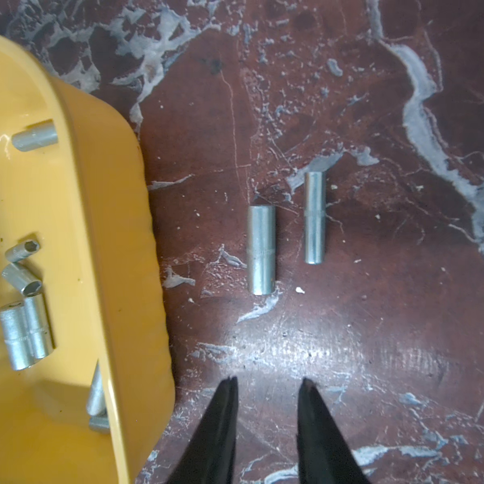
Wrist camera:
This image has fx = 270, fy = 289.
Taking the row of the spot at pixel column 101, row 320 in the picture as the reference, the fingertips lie below it.
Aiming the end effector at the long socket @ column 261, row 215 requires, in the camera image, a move up.
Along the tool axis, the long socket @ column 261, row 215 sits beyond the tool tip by 7.7 cm.
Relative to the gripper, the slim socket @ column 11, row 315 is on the left.
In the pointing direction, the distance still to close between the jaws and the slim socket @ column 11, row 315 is 9.6 cm.
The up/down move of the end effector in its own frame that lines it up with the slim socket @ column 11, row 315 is 5.3 cm down.
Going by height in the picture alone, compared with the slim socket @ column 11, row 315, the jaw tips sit lower.
